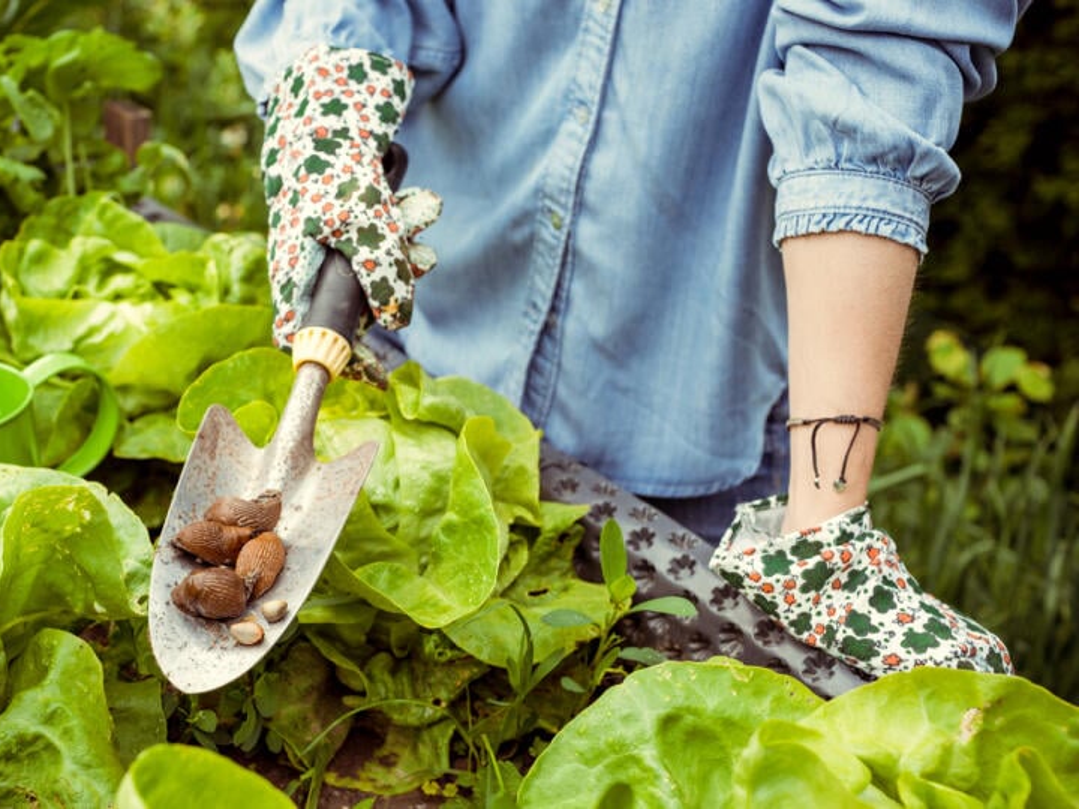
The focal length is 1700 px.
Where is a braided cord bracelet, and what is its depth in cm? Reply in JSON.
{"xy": [847, 450], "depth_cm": 83.5}
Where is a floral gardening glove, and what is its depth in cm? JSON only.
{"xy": [850, 594], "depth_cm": 81.5}
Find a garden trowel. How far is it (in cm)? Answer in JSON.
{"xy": [266, 472], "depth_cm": 83.7}
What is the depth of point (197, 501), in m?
0.82
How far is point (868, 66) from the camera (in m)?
0.84
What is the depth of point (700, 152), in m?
1.00
